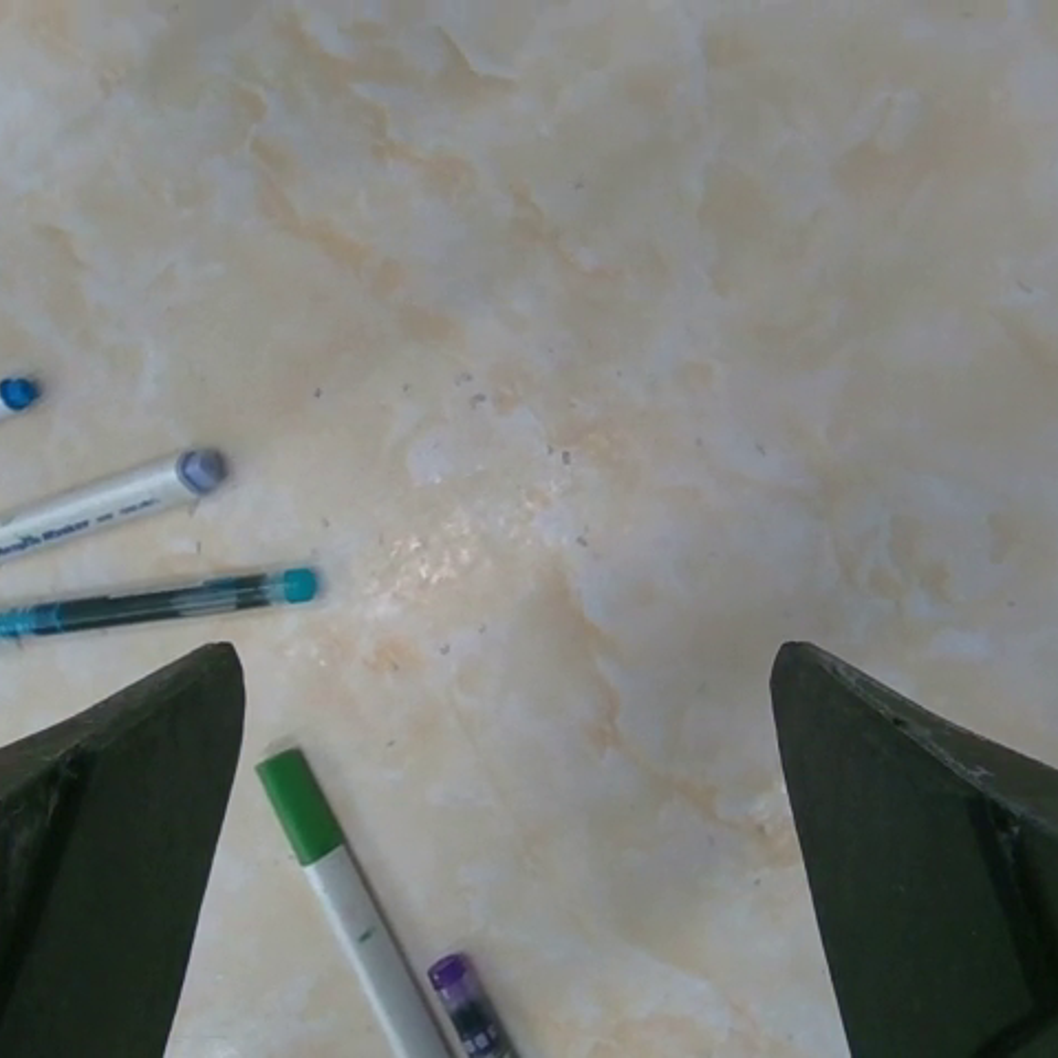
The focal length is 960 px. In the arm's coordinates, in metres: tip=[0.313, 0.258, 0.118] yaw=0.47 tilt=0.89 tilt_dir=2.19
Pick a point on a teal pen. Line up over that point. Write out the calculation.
Teal pen: pixel (93, 609)
Where the gripper would land: (580, 617)
Error right in the image ≈ -0.140 m
Error up in the image ≈ -0.001 m
Image right, in the arm's axes = (cos(yaw), sin(yaw)) = (cos(0.47), sin(0.47)) = (0.892, 0.453)
Image up, in the arm's axes = (-sin(yaw), cos(yaw)) = (-0.453, 0.892)
Move = error right × image right + error up × image up = -0.140 × (0.892, 0.453) + (-0.001) × (-0.453, 0.892) = (-0.124, -0.064) m
Goal = tip + move = (0.313, 0.258) + (-0.124, -0.064) = (0.189, 0.194) m
Distance to move = √((-0.124)² + (-0.064)²) = 0.140 m
Lined up before the move (within 0.02 m)? 0.140 ≥ 0.02, so no
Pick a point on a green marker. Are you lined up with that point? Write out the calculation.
Green marker: pixel (336, 871)
Where the gripper would land: (580, 617)
Error right in the image ≈ -0.066 m
Error up in the image ≈ -0.071 m
Image right, in the arm's axes = (cos(yaw), sin(yaw)) = (cos(0.47), sin(0.47)) = (0.892, 0.453)
Image up, in the arm's axes = (-sin(yaw), cos(yaw)) = (-0.453, 0.892)
Move = error right × image right + error up × image up = -0.066 × (0.892, 0.453) + (-0.071) × (-0.453, 0.892) = (-0.027, -0.093) m
Goal = tip + move = (0.313, 0.258) + (-0.027, -0.093) = (0.286, 0.165) m
Distance to move = √((-0.027)² + (-0.093)²) = 0.097 m
Lined up (within 0.02 m)? 0.097 ≥ 0.02, so no
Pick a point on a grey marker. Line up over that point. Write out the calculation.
Grey marker: pixel (38, 525)
Where the gripper would land: (580, 617)
Error right in the image ≈ -0.155 m
Error up in the image ≈ 0.023 m
Image right, in the arm's axes = (cos(yaw), sin(yaw)) = (cos(0.47), sin(0.47)) = (0.892, 0.453)
Image up, in the arm's axes = (-sin(yaw), cos(yaw)) = (-0.453, 0.892)
Move = error right × image right + error up × image up = -0.155 × (0.892, 0.453) + 0.023 × (-0.453, 0.892) = (-0.149, -0.050) m
Goal = tip + move = (0.313, 0.258) + (-0.149, -0.050) = (0.164, 0.208) m
Distance to move = √((-0.149)² + (-0.050)²) = 0.157 m
Lined up before the move (within 0.02 m)? 0.157 ≥ 0.02, so no
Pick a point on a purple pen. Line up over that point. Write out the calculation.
Purple pen: pixel (468, 1003)
Where the gripper would land: (580, 617)
Error right in the image ≈ -0.029 m
Error up in the image ≈ -0.104 m
Image right, in the arm's axes = (cos(yaw), sin(yaw)) = (cos(0.47), sin(0.47)) = (0.892, 0.453)
Image up, in the arm's axes = (-sin(yaw), cos(yaw)) = (-0.453, 0.892)
Move = error right × image right + error up × image up = -0.029 × (0.892, 0.453) + (-0.104) × (-0.453, 0.892) = (0.021, -0.106) m
Goal = tip + move = (0.313, 0.258) + (0.021, -0.106) = (0.334, 0.152) m
Distance to move = √(0.021² + (-0.106)²) = 0.108 m
Lined up before the move (within 0.02 m)? 0.108 ≥ 0.02, so no
